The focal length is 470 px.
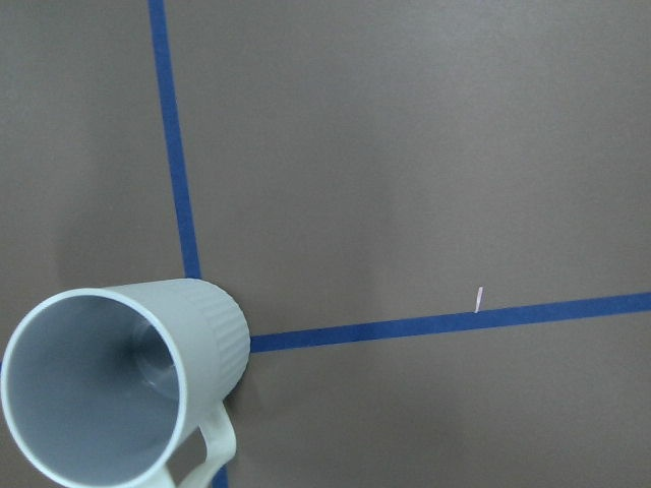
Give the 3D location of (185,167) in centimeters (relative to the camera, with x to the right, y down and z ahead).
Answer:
(-8.5, -4.6, 28.5)

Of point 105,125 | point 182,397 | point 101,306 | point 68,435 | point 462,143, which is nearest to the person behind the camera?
point 182,397

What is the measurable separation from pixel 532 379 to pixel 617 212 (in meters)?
0.102

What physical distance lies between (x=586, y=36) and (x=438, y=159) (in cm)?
10.2

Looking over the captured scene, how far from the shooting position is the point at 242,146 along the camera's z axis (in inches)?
11.04

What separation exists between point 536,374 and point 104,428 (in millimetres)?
227

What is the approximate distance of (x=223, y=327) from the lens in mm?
243

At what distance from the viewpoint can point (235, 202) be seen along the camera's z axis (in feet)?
0.923

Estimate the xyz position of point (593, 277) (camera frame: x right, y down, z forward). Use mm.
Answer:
(145, 19, 255)

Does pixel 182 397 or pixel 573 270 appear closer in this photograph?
pixel 182 397

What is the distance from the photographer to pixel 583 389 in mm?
256

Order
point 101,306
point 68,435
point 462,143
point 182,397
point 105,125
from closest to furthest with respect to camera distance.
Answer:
point 182,397 → point 68,435 → point 101,306 → point 462,143 → point 105,125

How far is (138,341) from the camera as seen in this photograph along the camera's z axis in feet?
0.918

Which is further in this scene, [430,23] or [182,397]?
[430,23]

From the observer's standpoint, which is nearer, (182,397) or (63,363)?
(182,397)

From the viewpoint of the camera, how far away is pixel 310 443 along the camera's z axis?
27.7cm

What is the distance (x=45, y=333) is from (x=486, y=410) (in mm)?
229

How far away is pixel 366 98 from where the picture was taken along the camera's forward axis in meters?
0.271

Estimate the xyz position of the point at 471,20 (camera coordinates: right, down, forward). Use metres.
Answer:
(0.081, -0.124, 0.262)

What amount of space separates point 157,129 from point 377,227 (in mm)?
147

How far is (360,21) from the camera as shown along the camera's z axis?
27.1 centimetres

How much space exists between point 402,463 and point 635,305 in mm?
155

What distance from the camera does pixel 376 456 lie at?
0.891ft
